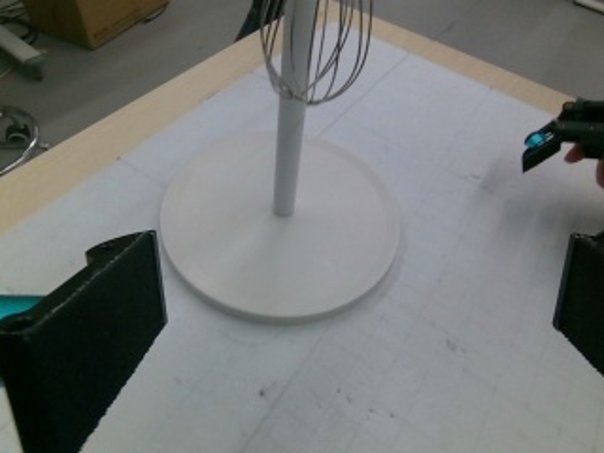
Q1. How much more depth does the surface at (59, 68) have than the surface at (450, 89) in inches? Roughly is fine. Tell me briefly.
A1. 38 inches.

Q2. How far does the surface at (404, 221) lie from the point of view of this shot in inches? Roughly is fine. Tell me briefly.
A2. 15 inches, roughly.

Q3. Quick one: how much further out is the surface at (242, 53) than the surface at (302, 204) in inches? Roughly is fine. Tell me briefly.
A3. My estimate is 8 inches.

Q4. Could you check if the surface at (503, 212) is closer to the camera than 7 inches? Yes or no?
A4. No.

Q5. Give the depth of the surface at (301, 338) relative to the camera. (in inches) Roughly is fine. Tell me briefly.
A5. 12 inches.

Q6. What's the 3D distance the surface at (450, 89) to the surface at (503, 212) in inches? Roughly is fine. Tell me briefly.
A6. It's about 8 inches.

